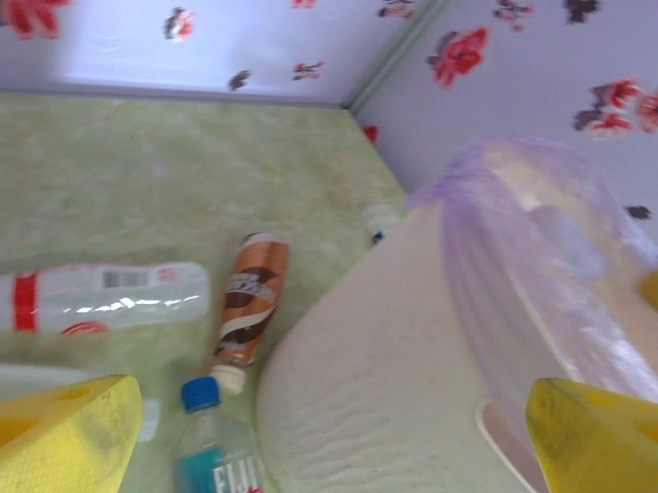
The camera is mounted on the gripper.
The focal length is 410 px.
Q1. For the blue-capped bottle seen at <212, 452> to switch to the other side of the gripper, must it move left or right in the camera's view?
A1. right

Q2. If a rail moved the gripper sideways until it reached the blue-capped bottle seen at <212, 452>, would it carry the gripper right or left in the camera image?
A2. left

